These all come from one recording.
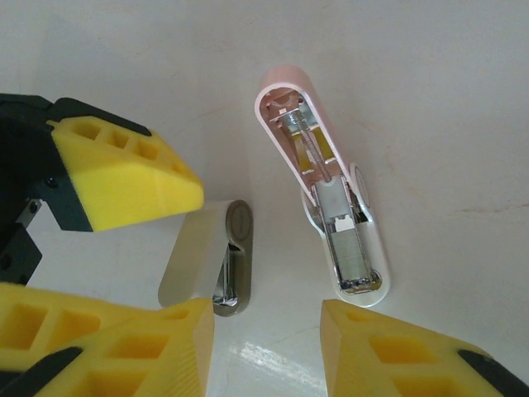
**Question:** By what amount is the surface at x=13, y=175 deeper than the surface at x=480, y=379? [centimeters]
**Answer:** 7.9 cm

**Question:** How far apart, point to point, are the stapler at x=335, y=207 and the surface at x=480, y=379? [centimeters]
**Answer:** 10.0 cm

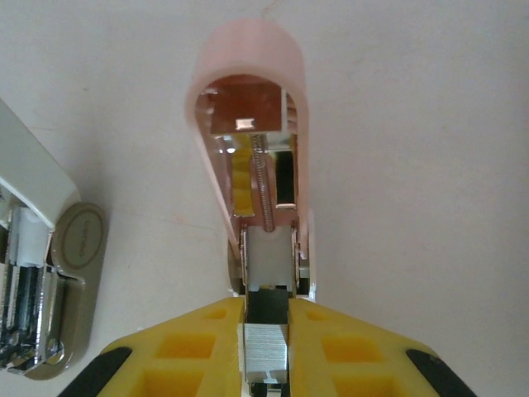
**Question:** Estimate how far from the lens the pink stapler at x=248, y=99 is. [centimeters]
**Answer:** 5.9 cm

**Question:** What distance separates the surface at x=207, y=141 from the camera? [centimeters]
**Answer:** 6.2 cm

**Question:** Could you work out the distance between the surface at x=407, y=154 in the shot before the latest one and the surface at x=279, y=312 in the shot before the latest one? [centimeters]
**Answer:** 10.6 cm

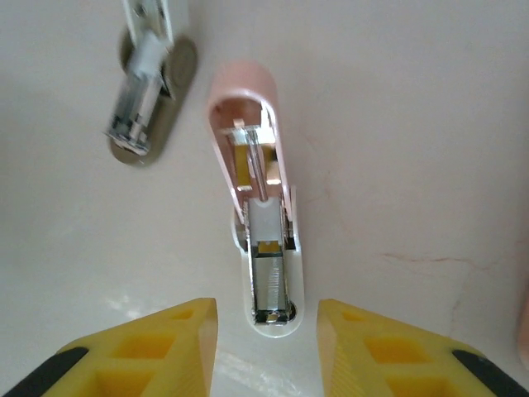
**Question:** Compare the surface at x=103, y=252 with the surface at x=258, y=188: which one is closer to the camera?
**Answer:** the surface at x=258, y=188

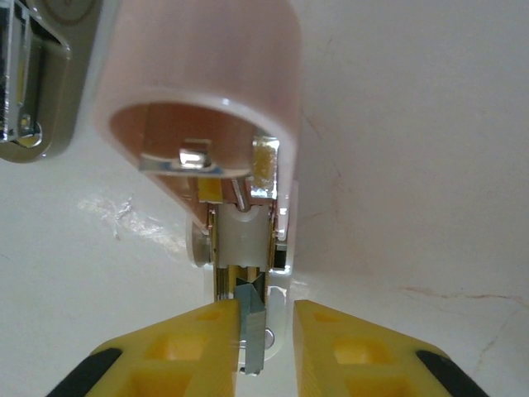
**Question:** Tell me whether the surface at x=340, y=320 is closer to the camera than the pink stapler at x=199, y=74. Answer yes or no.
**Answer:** no

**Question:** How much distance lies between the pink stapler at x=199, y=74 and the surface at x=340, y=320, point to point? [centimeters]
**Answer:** 6.1 cm

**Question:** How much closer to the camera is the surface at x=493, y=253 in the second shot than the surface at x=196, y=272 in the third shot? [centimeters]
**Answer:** 4.9 cm

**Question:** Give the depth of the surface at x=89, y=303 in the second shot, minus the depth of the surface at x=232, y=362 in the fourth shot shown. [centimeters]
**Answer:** 4.3 cm

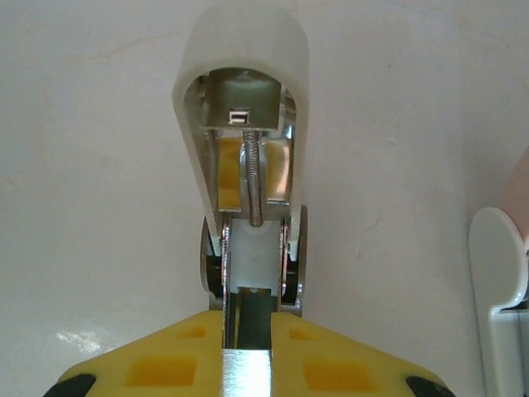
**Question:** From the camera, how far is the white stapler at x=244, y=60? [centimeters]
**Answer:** 5.6 cm

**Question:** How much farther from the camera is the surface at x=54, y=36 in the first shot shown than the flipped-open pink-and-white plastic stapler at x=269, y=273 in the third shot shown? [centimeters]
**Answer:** 20.1 cm

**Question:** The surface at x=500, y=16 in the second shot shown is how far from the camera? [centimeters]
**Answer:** 11.4 cm

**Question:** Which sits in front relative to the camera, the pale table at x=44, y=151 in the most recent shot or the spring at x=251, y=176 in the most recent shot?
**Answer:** the spring

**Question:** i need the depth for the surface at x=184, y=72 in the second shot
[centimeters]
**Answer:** 12.6 cm

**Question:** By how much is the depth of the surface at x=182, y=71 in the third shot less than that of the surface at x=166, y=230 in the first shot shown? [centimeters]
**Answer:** 7.0 cm

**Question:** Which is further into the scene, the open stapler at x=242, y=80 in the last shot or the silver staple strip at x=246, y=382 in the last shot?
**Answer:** the silver staple strip

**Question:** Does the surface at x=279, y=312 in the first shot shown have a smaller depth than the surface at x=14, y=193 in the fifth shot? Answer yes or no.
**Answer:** no

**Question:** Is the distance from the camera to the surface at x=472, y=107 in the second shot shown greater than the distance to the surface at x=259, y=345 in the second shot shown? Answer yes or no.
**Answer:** yes

